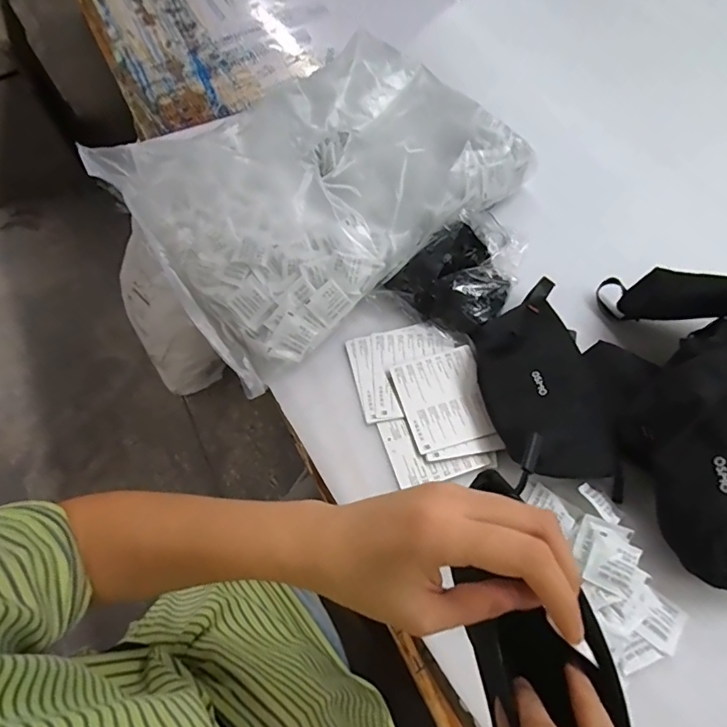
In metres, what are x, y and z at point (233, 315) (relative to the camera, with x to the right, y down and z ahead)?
(-0.136, -0.050, 0.506)

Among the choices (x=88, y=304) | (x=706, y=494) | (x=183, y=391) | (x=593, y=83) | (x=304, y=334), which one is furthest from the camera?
(x=88, y=304)

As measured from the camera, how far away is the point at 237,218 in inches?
20.31

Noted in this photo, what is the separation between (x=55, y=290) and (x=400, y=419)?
4.919 ft

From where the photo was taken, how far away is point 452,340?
0.526m

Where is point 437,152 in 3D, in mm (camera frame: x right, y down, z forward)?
(85, -243, 557)

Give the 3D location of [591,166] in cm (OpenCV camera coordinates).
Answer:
(36.7, -31.8, 78.2)

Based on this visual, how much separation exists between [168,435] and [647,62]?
130.8cm

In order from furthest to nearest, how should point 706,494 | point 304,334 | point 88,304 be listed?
point 88,304 → point 304,334 → point 706,494

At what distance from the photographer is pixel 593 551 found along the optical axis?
403mm

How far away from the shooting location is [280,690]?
0.355 metres

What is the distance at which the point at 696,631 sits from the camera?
0.394 metres

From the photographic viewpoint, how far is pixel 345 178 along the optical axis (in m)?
0.533

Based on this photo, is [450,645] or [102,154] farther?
[102,154]

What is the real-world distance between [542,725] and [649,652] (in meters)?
0.234

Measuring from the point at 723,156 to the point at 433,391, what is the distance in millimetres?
625

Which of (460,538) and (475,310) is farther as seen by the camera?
(475,310)

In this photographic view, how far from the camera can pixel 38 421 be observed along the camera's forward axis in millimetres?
1311

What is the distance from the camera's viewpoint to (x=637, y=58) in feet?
2.575

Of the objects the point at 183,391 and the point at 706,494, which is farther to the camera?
the point at 183,391

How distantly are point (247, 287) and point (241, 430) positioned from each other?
0.797 meters

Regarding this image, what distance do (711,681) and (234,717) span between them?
36.1 cm

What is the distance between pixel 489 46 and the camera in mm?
758
